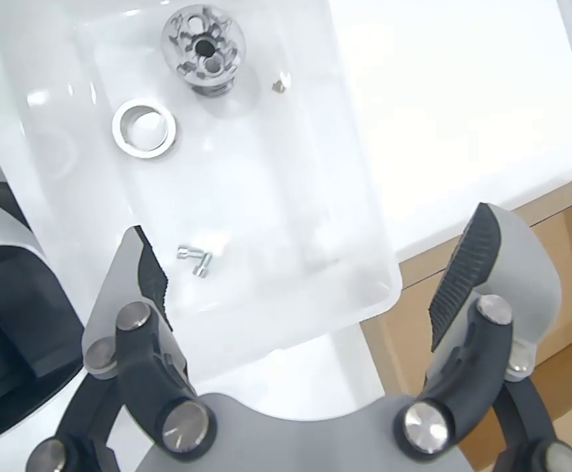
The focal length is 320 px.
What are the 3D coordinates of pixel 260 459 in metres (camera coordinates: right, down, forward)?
(-0.004, 0.037, 0.060)

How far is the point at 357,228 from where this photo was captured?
0.234 metres

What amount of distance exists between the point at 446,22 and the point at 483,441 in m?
0.424

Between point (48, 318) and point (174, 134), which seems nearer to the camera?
point (174, 134)

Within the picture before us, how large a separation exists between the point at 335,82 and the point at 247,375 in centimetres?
26.9

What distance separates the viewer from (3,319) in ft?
1.800

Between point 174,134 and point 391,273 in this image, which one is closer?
point 391,273

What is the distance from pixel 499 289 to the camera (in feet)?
0.252

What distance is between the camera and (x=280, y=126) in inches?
11.12

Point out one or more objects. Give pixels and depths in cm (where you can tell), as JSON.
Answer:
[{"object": "hub", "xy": [204, 48], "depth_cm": 21.9}, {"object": "ring", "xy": [142, 129]}]

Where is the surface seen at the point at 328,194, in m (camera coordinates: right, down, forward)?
(0.039, -0.037, 0.294)

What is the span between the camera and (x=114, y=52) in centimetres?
25.7

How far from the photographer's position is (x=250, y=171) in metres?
0.288

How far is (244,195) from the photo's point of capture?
0.291m

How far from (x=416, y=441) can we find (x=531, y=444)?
1.42 inches

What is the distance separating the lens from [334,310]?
0.780 ft

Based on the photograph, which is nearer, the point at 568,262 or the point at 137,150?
the point at 137,150

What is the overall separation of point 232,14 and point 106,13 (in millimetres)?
102
